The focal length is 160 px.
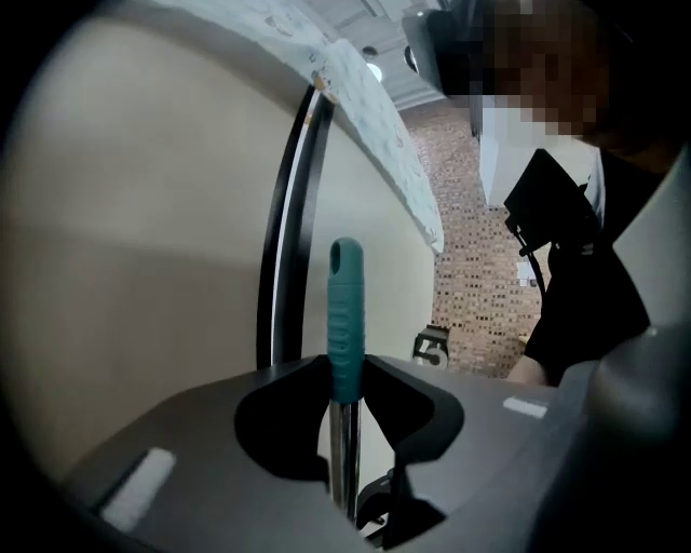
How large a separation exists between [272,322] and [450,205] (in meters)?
2.787

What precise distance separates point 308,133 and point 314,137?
0.051ft

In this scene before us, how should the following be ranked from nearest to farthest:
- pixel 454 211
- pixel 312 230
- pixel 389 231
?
1. pixel 312 230
2. pixel 389 231
3. pixel 454 211

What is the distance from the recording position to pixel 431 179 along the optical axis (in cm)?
229.4

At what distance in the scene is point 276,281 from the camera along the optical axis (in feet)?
0.456

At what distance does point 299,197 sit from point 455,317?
2417 mm

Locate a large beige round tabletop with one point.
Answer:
(141,239)

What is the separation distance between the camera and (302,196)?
0.145 meters

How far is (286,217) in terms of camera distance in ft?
0.478

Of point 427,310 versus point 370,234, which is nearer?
point 370,234

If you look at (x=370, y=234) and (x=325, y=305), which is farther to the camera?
(x=370, y=234)

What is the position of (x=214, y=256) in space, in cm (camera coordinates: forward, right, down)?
(9.8, -9.4, -1.3)

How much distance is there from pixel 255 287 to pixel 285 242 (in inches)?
1.91

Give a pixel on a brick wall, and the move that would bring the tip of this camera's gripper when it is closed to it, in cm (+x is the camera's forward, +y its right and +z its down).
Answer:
[475,281], offset (171.0, 171.8, 3.8)

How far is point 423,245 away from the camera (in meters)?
0.584

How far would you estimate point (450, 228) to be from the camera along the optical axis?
6.826ft

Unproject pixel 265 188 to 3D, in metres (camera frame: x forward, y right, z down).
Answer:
(0.129, -0.072, -0.078)

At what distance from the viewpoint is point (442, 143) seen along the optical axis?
2.188m

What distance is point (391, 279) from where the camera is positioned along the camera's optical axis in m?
0.316
